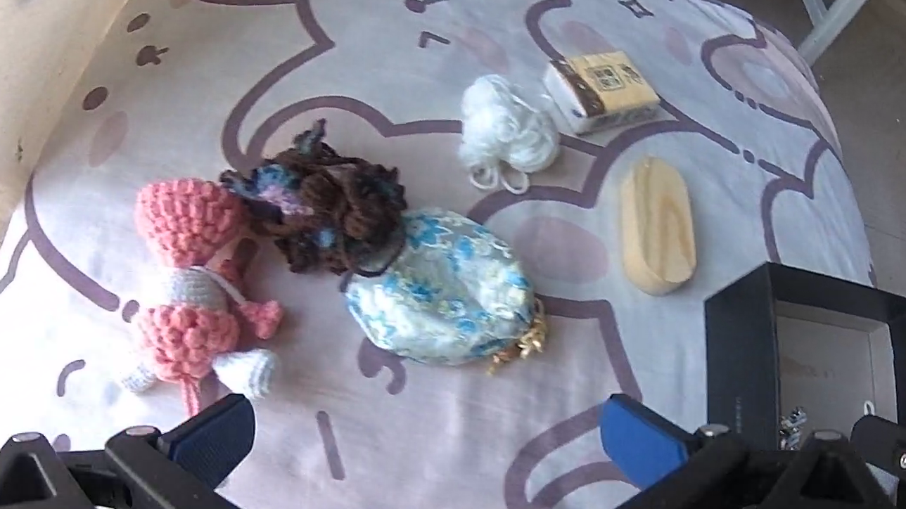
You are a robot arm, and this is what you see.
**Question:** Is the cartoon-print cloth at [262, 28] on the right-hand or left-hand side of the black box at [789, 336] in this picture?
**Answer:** Left.

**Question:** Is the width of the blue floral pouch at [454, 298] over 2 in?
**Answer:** Yes.

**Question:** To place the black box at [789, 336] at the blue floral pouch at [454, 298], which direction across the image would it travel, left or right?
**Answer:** Left.

